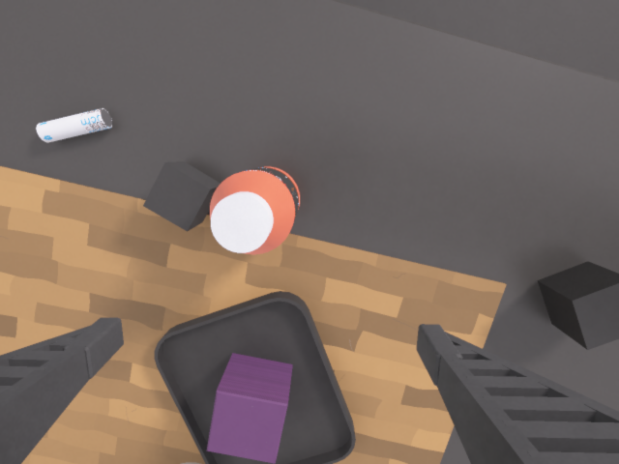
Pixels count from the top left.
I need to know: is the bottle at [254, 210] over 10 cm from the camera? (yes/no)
Yes
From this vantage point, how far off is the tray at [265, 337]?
I'd say 30.5 cm.
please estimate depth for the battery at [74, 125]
Estimated at 26.3 cm.
